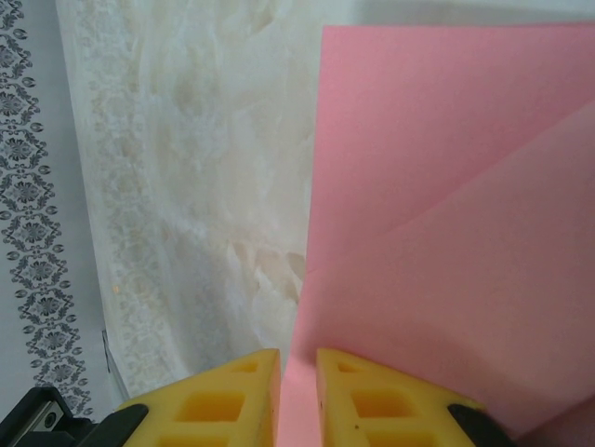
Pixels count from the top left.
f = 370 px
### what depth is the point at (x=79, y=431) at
16.0 centimetres

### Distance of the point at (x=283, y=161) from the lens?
10.4 centimetres

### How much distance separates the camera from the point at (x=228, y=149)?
13.0 centimetres

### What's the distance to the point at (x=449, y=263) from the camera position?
6.4 centimetres

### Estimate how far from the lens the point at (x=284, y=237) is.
10.9 centimetres

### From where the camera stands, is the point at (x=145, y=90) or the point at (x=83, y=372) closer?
The point at (x=145, y=90)

